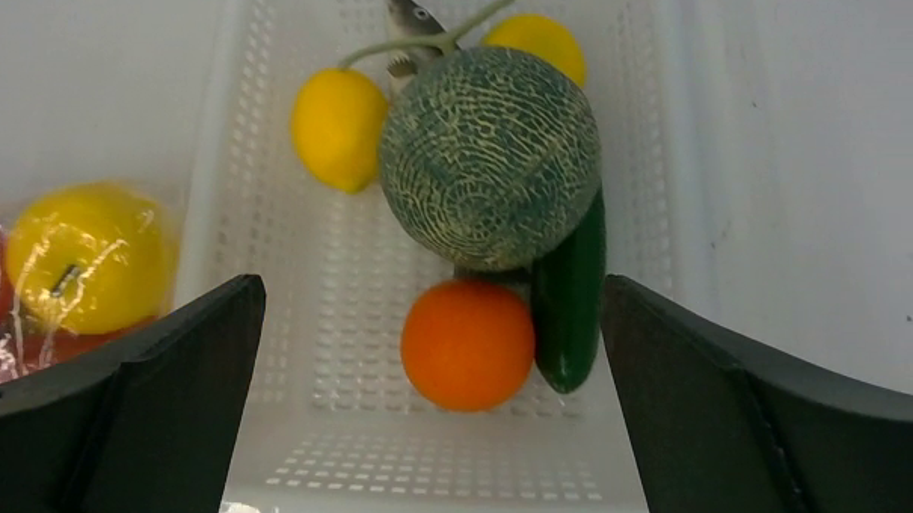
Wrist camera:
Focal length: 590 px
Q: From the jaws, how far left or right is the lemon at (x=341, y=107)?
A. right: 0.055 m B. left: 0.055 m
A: B
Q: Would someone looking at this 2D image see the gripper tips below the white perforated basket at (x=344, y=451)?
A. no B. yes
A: A
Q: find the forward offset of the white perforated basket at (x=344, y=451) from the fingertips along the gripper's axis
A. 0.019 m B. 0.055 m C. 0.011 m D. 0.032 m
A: D
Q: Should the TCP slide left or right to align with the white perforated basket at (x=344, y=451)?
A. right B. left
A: B
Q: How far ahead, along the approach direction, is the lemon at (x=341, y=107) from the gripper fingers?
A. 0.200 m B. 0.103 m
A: A
